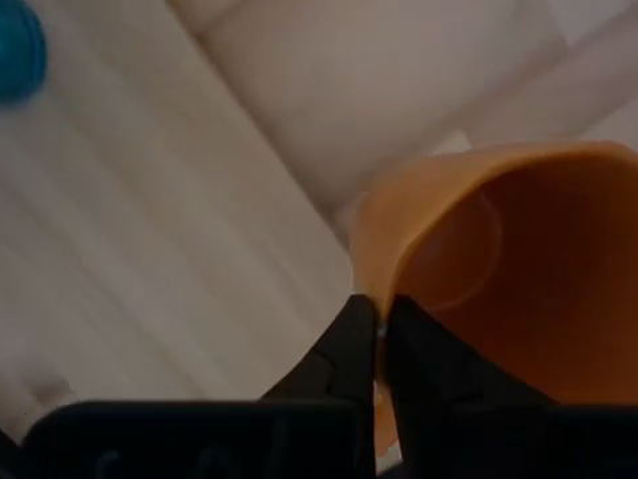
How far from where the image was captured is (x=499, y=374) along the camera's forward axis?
0.064 m

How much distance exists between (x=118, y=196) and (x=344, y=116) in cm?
14.3

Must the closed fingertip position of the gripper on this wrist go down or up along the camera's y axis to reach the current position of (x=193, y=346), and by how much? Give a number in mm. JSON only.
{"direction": "down", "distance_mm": 48}

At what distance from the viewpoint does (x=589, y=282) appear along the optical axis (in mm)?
138

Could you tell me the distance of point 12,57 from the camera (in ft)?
0.725

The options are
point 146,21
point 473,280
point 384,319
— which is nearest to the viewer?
point 384,319

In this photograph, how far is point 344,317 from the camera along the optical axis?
0.290 ft

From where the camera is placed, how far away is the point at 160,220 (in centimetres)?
25.3

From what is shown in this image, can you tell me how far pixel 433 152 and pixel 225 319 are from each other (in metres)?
0.171

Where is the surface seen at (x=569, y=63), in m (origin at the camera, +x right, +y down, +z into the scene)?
(0.155, -0.109, 0.259)

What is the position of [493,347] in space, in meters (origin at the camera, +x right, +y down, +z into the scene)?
(0.065, 0.040, 0.156)

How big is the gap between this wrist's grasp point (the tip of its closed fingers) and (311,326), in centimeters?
16.5

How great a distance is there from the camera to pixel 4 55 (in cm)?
21.9

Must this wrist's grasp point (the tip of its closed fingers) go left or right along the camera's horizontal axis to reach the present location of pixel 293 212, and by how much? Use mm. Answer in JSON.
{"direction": "left", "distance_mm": 30}

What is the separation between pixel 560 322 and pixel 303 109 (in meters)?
0.194

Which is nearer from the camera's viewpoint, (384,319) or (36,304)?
(384,319)

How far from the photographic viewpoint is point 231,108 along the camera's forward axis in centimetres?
23.3

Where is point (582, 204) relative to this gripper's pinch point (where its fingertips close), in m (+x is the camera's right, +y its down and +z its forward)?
(0.068, -0.031, 0.022)

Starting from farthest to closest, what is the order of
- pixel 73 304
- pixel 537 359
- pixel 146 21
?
pixel 73 304 > pixel 146 21 > pixel 537 359

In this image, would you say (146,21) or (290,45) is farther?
(290,45)

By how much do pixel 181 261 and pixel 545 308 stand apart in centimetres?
19.7

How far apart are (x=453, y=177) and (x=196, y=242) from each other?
0.188 metres

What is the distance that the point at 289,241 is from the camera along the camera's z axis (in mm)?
254

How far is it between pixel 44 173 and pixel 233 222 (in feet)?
0.356

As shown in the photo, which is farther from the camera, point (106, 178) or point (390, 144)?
point (390, 144)

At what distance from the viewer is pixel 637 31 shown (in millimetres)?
252

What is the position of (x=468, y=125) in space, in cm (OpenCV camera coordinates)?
(9.6, -7.3, 27.2)
